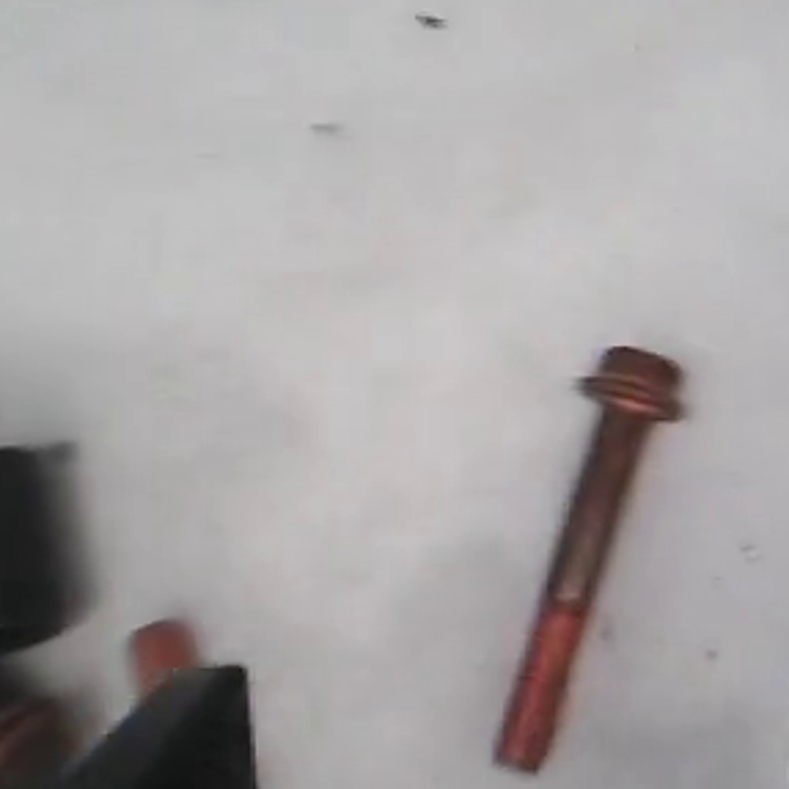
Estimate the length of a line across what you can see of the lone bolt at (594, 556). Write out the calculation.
Actual size ≈ 8.2 cm
Opposite edges: (545, 764), (643, 352)
Size in the image = sqrt((643 - 545)^2 + (764 - 352)^2) = 423 px
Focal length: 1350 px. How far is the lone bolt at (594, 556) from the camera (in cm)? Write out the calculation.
Distance = focal length * actual size / size in the image = 1350 * 8.2 / 423 = 26.2 cm
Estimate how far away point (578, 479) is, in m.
0.27
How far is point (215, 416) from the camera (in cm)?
29.0
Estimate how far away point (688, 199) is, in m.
0.29
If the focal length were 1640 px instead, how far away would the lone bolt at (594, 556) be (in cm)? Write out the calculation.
Distance = focal length * actual size / size in the image = 1640 * 8.2 / 423 = 31.8 cm
